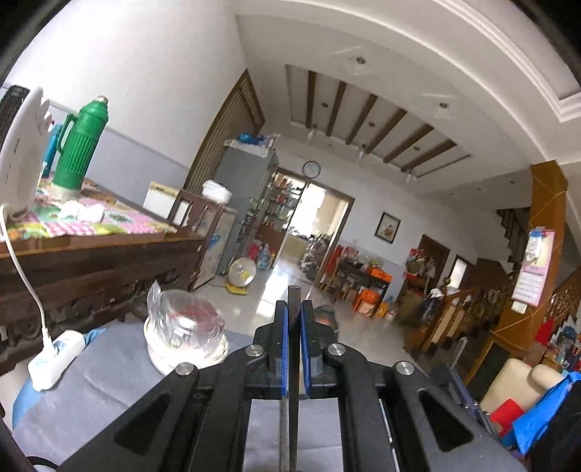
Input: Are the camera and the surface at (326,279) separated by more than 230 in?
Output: No.
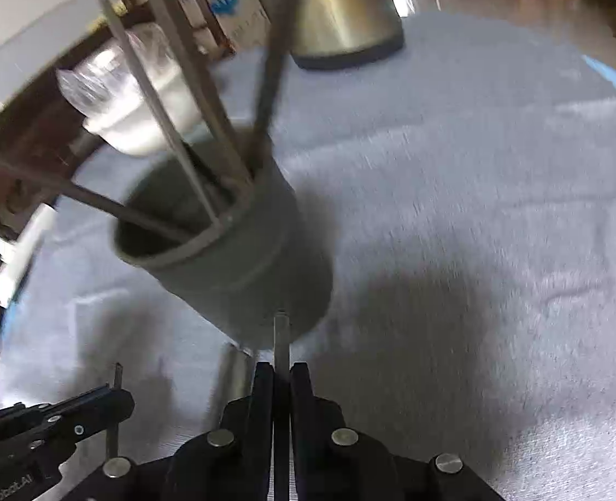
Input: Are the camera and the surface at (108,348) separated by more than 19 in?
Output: No.
